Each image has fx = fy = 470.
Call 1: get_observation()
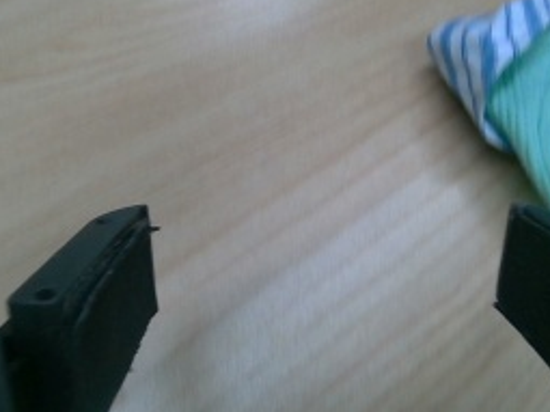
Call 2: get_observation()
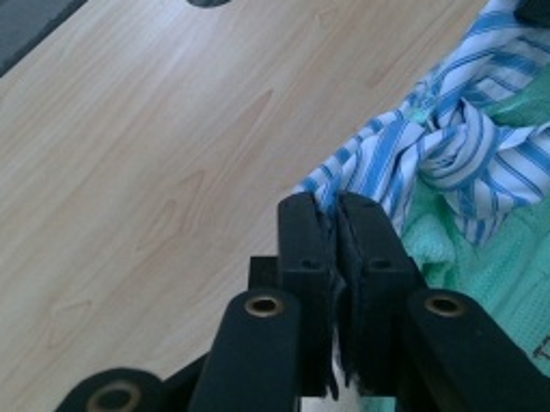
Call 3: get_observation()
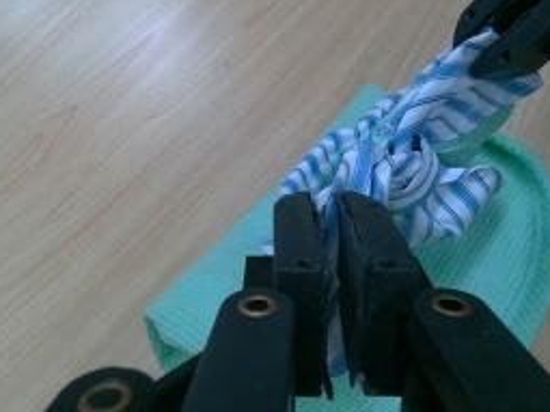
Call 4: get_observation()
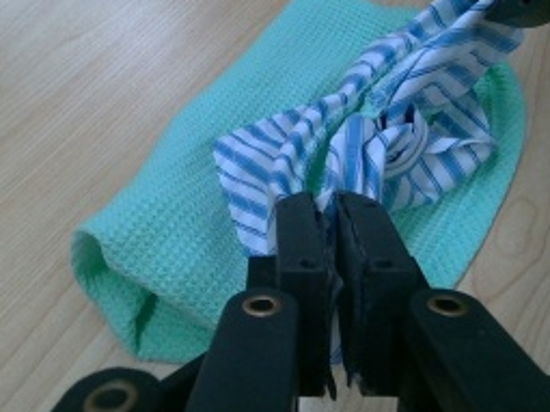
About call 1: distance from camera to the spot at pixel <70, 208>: 14.8 cm
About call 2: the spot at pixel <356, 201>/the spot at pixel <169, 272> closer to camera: the spot at pixel <356, 201>
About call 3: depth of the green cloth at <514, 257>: 20.0 cm
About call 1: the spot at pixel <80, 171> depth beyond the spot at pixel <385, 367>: 2.6 cm
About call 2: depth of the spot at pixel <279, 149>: 28.6 cm
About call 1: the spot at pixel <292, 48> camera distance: 18.0 cm
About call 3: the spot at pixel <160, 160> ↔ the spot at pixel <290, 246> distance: 18.3 cm
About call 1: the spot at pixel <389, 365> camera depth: 12.8 cm
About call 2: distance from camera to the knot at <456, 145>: 11.1 cm
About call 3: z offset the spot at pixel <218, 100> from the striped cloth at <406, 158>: 12.4 cm
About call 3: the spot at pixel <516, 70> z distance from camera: 14.4 cm
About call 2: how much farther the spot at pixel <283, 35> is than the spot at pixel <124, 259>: 5.9 cm
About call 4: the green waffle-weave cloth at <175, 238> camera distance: 15.3 cm
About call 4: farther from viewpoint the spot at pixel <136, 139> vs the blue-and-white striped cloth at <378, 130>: the spot at pixel <136, 139>
